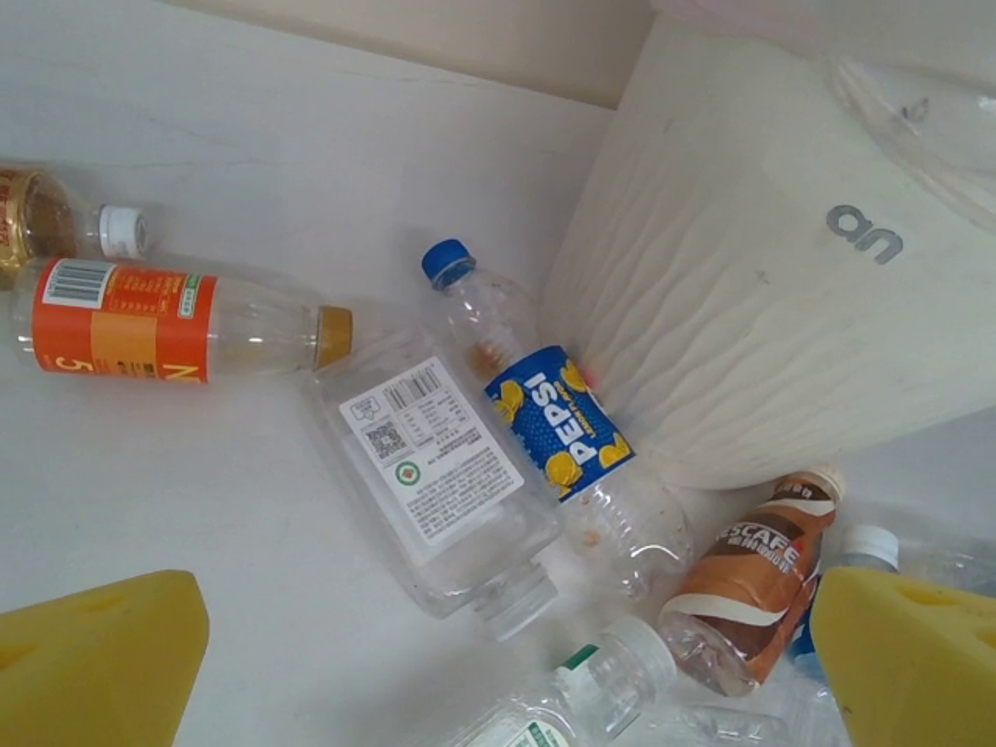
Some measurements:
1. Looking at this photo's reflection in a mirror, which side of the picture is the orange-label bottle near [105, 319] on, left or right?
Right
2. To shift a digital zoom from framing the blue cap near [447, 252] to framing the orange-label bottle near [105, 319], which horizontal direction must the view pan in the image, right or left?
Left
